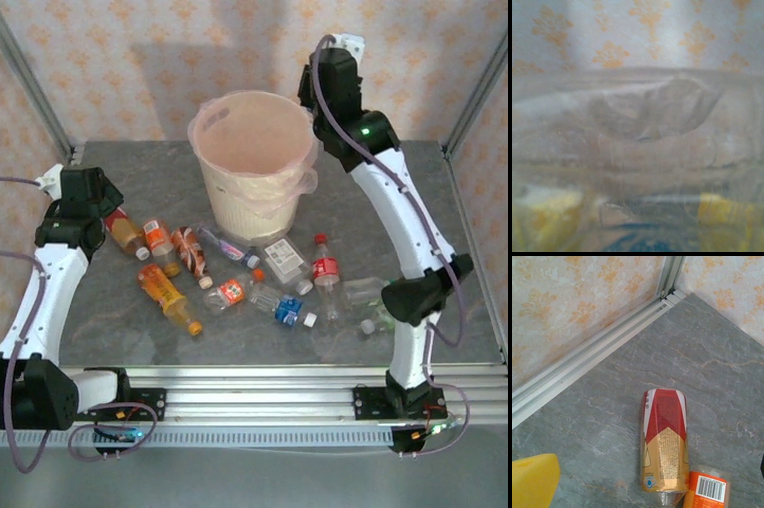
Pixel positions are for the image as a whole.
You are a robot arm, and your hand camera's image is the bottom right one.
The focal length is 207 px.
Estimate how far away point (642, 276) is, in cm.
45.0
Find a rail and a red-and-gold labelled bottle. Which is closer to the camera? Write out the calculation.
Rail: at (571, 374), depth ≈ 36.0 cm
Red-and-gold labelled bottle: at (664, 447), depth ≈ 27.2 cm
Comparison: 27.2 < 36.0
Closer: red-and-gold labelled bottle
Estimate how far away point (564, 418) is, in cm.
32.3
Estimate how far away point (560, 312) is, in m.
0.34
